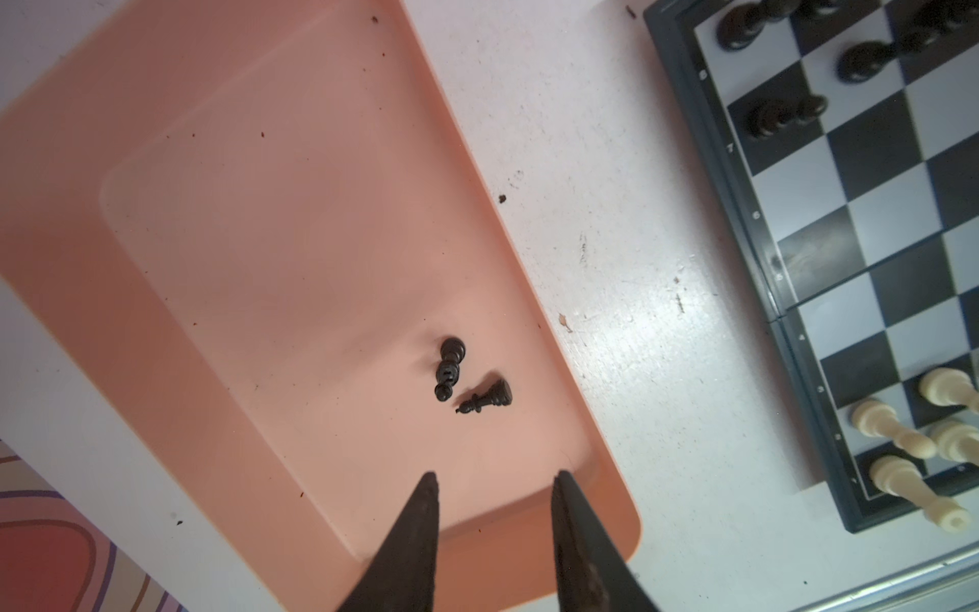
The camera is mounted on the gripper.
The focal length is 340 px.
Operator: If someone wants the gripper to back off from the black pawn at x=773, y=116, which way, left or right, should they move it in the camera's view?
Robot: left
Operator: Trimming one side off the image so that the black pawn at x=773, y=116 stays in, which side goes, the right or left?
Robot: left
